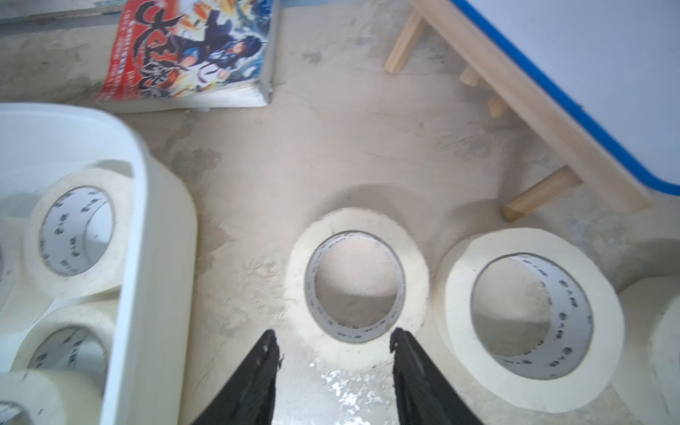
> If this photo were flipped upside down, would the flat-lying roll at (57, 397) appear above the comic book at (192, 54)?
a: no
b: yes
b: yes
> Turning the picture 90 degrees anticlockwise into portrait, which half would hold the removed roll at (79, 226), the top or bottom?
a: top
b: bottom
b: bottom
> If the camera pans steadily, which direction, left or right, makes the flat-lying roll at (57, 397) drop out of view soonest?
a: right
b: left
a: right
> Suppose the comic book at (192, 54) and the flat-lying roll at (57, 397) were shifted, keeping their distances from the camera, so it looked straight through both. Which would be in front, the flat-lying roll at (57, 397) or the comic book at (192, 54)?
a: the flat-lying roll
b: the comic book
a: the flat-lying roll
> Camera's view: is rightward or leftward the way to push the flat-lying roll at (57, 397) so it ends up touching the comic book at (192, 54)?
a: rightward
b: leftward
a: rightward
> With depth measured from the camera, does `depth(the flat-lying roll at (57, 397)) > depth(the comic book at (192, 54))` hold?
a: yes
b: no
b: no
